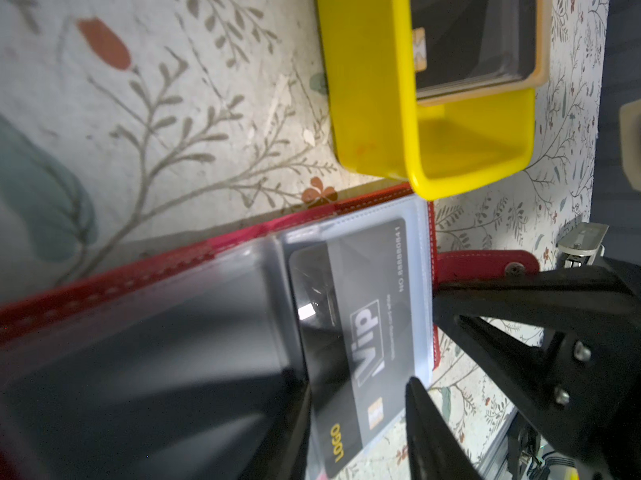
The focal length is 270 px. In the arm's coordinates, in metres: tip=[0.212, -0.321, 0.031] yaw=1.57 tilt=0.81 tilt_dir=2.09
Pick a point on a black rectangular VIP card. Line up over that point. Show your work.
Black rectangular VIP card: pixel (359, 311)
Spot straight below the gripper: (339, 385)
Error right in the picture ~ 0.009 m
Error up in the picture ~ 0.024 m
Picture right, in the arm's axes = (cos(yaw), sin(yaw)) = (cos(1.57), sin(1.57)) = (0.001, 1.000)
Picture up, in the arm's axes = (-sin(yaw), cos(yaw)) = (-1.000, 0.001)
Move = error right * picture right + error up * picture up = 0.009 * (0.001, 1.000) + 0.024 * (-1.000, 0.001) = (-0.024, 0.009) m
Goal = tip + move = (0.212, -0.321) + (-0.024, 0.009) = (0.188, -0.312) m
Length of the move = sqrt((-0.024)**2 + 0.009**2) = 0.026 m
Lined up to begin with (within 0.02 m)? 0.026 >= 0.02, so no
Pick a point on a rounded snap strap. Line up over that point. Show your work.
Rounded snap strap: pixel (485, 266)
Spot straight below the gripper: (339, 385)
Error right in the picture ~ 0.088 m
Error up in the picture ~ 0.032 m
Picture right, in the arm's axes = (cos(yaw), sin(yaw)) = (cos(1.57), sin(1.57)) = (0.001, 1.000)
Picture up, in the arm's axes = (-sin(yaw), cos(yaw)) = (-1.000, 0.001)
Move = error right * picture right + error up * picture up = 0.088 * (0.001, 1.000) + 0.032 * (-1.000, 0.001) = (-0.032, 0.088) m
Goal = tip + move = (0.212, -0.321) + (-0.032, 0.088) = (0.180, -0.233) m
Length of the move = sqrt((-0.032)**2 + 0.088**2) = 0.094 m
Lined up to begin with (within 0.02 m)? 0.094 >= 0.02, so no
